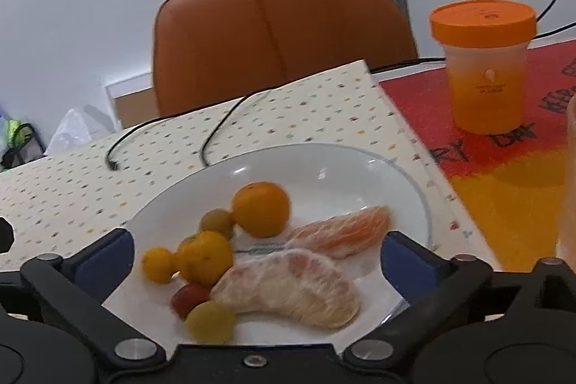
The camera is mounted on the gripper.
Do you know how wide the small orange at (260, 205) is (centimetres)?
4.0 centimetres

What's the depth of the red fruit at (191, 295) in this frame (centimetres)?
22.6 centimetres

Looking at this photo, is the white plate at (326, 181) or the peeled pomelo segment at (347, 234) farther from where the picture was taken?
the white plate

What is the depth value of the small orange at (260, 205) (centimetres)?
27.1 centimetres

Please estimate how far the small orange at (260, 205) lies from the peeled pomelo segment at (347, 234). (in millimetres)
65 millimetres

